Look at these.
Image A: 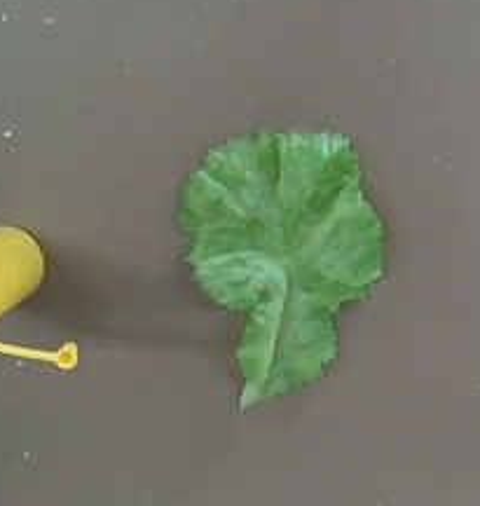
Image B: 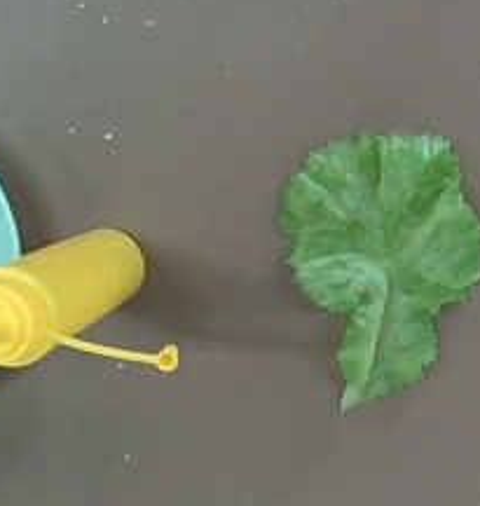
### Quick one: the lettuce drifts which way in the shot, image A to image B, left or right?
Right

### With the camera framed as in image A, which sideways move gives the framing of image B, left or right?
Left

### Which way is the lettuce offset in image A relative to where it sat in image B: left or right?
Left

